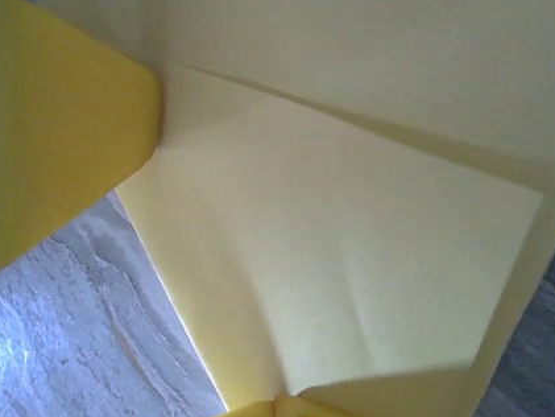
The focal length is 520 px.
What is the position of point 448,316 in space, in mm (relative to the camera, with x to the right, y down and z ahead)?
(24, 15, 72)

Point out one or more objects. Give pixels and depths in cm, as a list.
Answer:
- paper (375, 243): 7.5 cm

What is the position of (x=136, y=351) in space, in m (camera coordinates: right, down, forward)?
(-0.031, 0.031, 0.110)

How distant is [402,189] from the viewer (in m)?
0.07

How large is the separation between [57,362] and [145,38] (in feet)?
0.27

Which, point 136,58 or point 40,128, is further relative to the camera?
point 136,58

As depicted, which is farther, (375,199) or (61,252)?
(61,252)

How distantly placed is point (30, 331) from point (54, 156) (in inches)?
3.16

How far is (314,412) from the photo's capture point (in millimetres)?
82

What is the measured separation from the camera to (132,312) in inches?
4.23

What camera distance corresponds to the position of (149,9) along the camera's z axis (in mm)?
88

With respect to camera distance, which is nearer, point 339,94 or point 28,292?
point 339,94

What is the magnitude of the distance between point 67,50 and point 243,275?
1.76 inches

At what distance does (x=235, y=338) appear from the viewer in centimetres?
9.4

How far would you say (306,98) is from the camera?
7.6 cm

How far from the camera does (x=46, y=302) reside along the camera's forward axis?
123mm

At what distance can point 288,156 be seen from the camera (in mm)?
80
